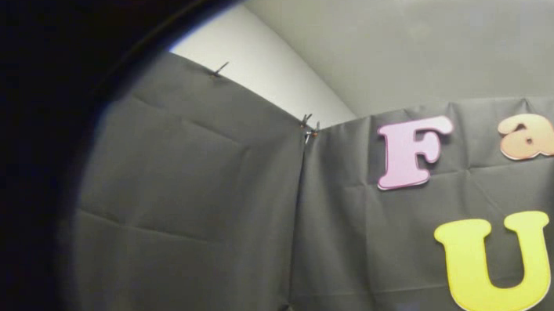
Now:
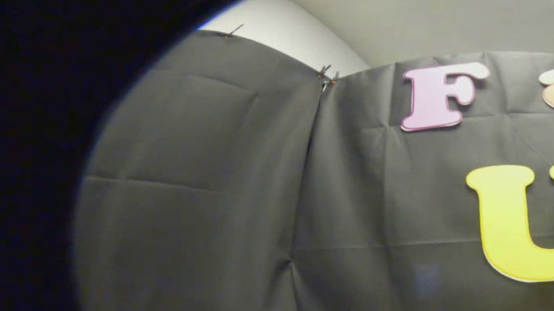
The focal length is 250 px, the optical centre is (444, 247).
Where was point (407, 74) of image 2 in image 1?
[381, 130]
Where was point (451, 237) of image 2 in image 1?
[424, 284]
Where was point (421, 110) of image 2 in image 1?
[394, 168]
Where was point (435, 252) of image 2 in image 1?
[412, 295]
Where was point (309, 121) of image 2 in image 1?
[295, 175]
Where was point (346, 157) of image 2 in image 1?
[331, 213]
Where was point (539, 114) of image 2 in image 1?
[496, 167]
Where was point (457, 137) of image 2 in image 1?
[425, 193]
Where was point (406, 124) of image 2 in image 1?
[381, 183]
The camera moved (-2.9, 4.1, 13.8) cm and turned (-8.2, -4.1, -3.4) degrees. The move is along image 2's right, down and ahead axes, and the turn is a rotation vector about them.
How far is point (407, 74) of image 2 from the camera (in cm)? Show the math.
In image 1: (381, 130)
Lens distortion: too large to triangulate
Depth ≈ 76.9 cm
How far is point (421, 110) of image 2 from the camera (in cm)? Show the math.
In image 1: (394, 168)
Lens distortion: too large to triangulate
Depth ≈ 72.8 cm
